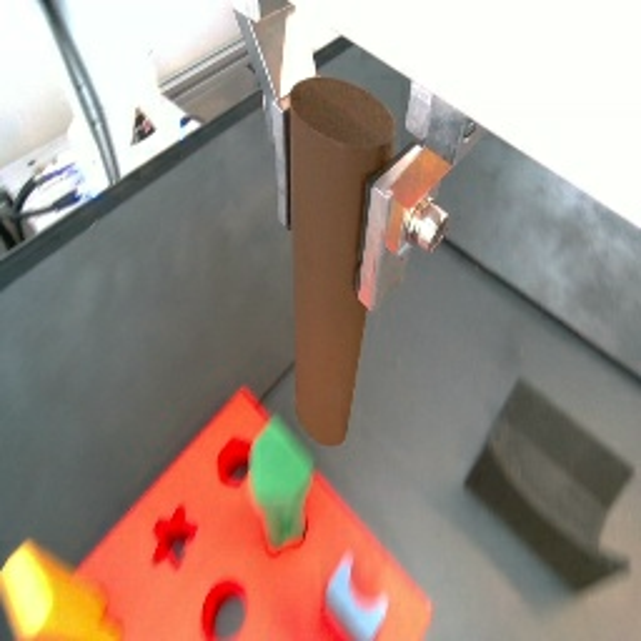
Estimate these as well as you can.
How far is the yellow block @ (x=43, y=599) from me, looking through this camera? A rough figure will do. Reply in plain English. The yellow block @ (x=43, y=599) sits 9 inches from the camera.
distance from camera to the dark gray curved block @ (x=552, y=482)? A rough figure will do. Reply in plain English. The z-distance from the camera to the dark gray curved block @ (x=552, y=482) is 16 inches.
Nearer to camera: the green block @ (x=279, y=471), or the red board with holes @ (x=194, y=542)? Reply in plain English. Of the green block @ (x=279, y=471) and the red board with holes @ (x=194, y=542), the lower depth value goes to the green block.
